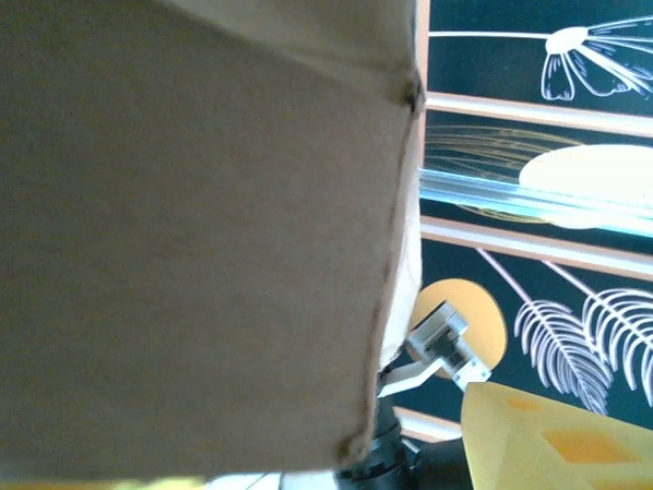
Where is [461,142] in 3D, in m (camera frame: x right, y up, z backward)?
(0.210, 0.160, -0.668)

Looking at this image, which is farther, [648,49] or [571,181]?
[571,181]

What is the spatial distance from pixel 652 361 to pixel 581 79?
1.651 feet

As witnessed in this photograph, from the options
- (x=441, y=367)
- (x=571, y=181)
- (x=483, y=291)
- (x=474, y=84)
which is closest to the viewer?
(x=441, y=367)

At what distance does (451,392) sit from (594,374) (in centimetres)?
23.5

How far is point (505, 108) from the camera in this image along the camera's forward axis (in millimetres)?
553

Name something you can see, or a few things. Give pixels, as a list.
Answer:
- cardboard panel [181, 222]

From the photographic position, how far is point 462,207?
81.1cm

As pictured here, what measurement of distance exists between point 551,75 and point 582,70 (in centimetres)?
3.0

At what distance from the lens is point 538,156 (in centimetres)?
64.8

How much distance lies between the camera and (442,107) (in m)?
0.590

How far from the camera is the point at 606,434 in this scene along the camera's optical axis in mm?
69

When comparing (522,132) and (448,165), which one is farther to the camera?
(448,165)

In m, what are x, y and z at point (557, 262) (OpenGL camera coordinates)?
(0.410, -0.031, -0.757)

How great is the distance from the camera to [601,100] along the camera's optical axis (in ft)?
1.615

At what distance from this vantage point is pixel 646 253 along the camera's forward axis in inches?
28.72

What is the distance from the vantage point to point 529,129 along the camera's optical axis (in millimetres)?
588

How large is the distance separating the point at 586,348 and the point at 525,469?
0.781m
